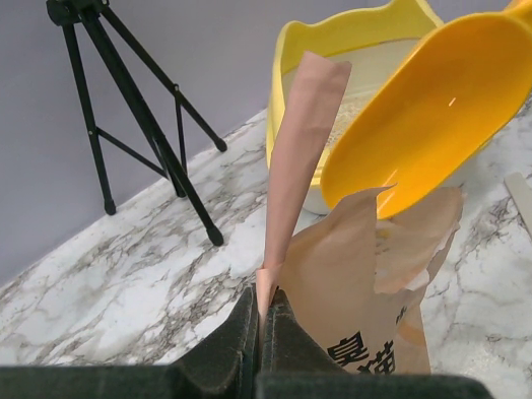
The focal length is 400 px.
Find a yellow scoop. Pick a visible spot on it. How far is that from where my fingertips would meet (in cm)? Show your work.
Where the fingertips would meet: pixel (266, 298), depth ~ 14.9 cm
Yellow scoop: pixel (467, 78), depth ~ 19.1 cm
Forward = object depth - fingertip depth = 19.1 - 14.9 = 4.2 cm
Right of the fingertips ~ 9.6 cm
Down from the fingertips ~ -10.1 cm
Total distance = sqrt(forward**2 + right**2 + down**2) = sqrt(4.2**2 + 9.6**2 + (-10.1)**2) = 14.6 cm
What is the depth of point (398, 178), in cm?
22.3
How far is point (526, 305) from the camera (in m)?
0.39
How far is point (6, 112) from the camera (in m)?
0.54
